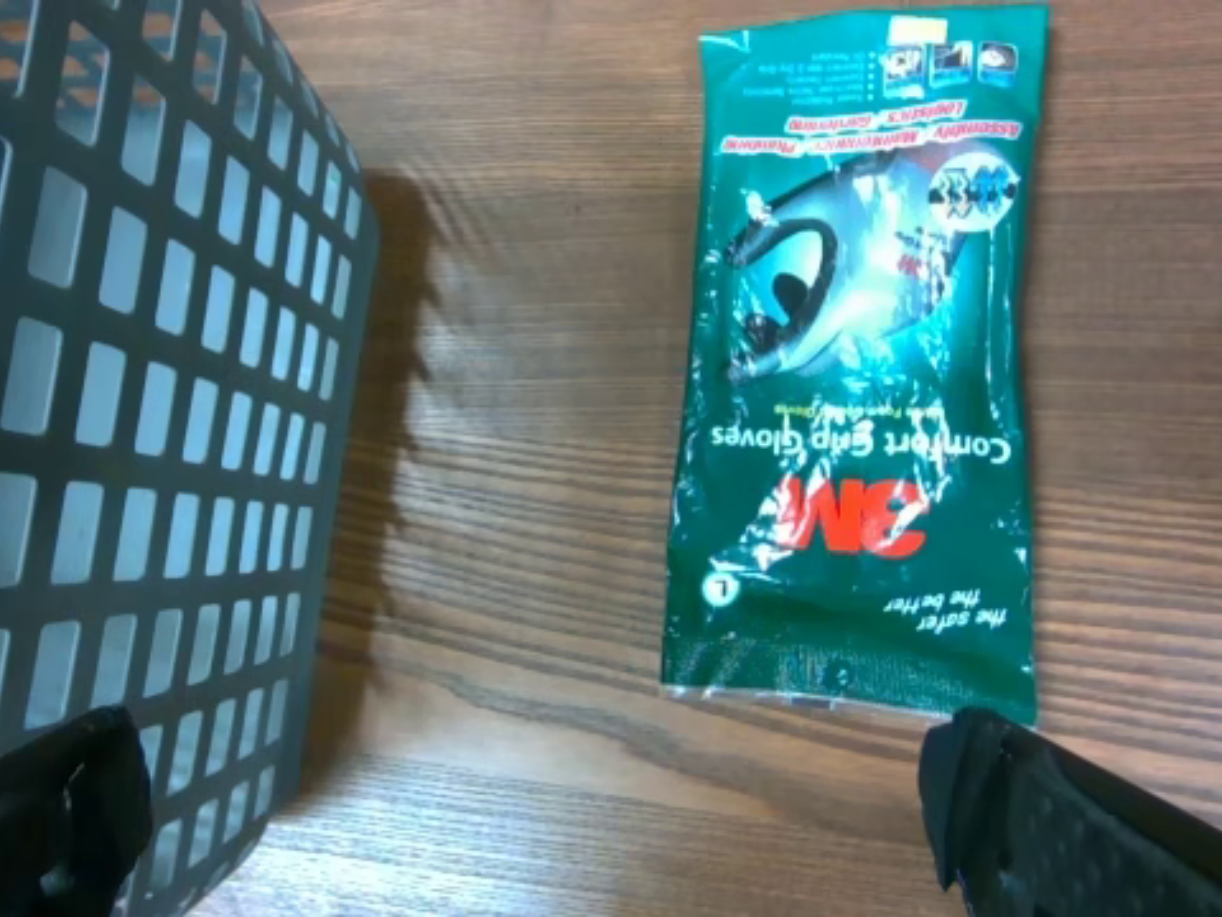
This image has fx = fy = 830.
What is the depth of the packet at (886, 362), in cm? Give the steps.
Actual size ≈ 12.8 cm
Endpoints: (690, 359), (1016, 364)
Size in the image = √((1016 - 690)² + (364 - 359)²) = 326 px
Distance = focal length · actual size / size in the image = 830 · 12.8 / 326 = 32.6 cm
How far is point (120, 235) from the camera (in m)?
0.22
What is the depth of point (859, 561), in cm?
32.9
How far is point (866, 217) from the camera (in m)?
0.34
